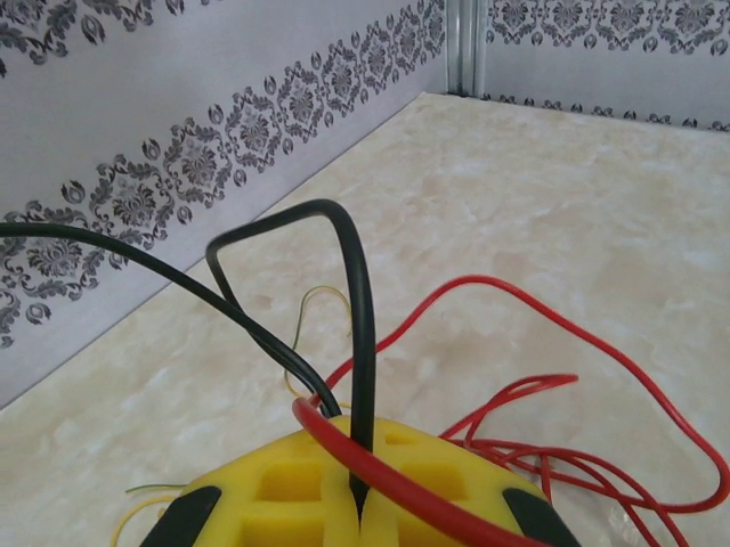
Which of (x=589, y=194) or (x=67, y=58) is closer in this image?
(x=67, y=58)

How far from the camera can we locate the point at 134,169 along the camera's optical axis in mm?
307

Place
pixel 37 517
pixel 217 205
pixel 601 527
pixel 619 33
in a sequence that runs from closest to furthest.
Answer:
pixel 601 527, pixel 37 517, pixel 217 205, pixel 619 33

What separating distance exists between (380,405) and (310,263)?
137mm

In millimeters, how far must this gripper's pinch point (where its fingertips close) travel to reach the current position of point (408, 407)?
161

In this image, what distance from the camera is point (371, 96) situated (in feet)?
1.590

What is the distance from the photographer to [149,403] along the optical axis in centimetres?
27.3

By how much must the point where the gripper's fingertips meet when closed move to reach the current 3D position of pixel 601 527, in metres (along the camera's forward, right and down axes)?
(0.099, 0.105, 0.074)

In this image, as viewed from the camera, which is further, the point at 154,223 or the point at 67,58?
the point at 154,223

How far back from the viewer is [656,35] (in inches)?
18.05

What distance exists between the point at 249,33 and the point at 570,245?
0.955 feet

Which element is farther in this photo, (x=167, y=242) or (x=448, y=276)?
(x=167, y=242)

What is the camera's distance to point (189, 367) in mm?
290

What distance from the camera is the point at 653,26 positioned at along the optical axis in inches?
17.95

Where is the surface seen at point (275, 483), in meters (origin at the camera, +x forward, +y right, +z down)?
(0.072, -0.013, 0.033)

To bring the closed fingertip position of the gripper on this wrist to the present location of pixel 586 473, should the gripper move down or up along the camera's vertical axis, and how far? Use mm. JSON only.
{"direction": "down", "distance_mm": 58}

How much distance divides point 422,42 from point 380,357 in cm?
41.7

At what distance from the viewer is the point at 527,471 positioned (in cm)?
21.4

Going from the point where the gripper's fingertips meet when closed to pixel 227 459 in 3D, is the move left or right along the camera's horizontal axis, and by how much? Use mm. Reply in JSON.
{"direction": "left", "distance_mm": 71}

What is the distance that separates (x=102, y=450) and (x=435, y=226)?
274 millimetres

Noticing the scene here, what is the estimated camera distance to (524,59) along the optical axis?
552 millimetres

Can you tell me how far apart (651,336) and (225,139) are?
32.8 centimetres

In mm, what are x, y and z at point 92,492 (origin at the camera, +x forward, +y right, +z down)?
(236, -141, 115)

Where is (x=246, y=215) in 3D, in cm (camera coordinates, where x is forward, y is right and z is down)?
(39.9, -9.8, -5.4)

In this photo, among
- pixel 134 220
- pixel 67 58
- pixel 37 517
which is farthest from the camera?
pixel 134 220

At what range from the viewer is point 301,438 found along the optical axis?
3.17 inches

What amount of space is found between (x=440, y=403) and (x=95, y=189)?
0.840ft
